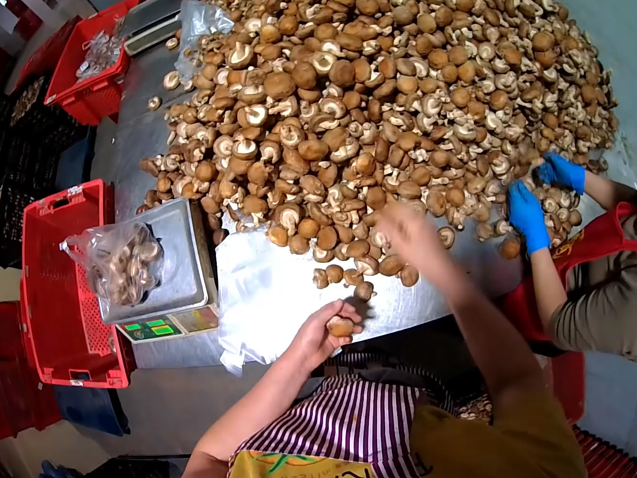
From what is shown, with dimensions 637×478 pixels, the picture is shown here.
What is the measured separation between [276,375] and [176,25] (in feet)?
3.79

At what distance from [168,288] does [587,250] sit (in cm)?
92.0

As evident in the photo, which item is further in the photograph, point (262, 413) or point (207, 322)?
point (207, 322)

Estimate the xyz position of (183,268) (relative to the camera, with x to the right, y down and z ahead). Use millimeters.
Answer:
(-296, 68, 597)

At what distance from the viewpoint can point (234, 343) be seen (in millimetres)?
626

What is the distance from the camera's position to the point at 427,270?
40.5cm

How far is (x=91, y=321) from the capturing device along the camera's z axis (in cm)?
89.9

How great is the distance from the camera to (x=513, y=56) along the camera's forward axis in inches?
16.56

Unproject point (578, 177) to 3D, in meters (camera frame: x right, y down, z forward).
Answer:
(0.605, -0.127, 0.468)

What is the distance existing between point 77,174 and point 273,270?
193.9cm

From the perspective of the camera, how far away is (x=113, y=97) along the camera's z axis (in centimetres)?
91.1

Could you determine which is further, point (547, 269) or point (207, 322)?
point (207, 322)

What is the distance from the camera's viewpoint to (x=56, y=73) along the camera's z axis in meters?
0.72

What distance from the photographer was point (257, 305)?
627 mm

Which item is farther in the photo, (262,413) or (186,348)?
(186,348)

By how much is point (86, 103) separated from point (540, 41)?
5.323 ft

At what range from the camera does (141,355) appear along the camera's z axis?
0.68 m

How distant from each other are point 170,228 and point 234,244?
0.16 metres

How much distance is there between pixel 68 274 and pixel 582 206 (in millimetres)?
2531

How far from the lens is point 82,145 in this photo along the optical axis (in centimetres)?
157.4

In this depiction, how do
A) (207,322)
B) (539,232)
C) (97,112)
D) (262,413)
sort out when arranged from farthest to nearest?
(97,112), (207,322), (539,232), (262,413)

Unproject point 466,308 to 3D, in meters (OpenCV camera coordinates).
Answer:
(0.211, 0.102, 0.373)

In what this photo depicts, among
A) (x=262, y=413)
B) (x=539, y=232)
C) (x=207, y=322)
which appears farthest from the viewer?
(x=207, y=322)
